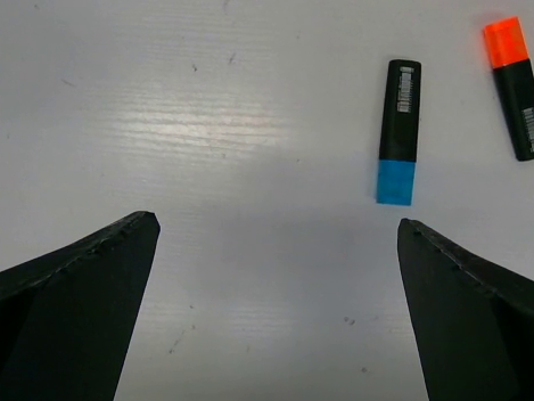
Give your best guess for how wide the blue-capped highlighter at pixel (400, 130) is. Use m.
around 0.026 meters

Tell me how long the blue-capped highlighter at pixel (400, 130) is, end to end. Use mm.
around 104 millimeters

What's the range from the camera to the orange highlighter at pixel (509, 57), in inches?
around 12.7 inches

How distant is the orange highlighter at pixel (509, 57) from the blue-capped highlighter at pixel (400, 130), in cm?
around 9.6 centimeters

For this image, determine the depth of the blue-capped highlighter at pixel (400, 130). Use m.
around 0.319 meters

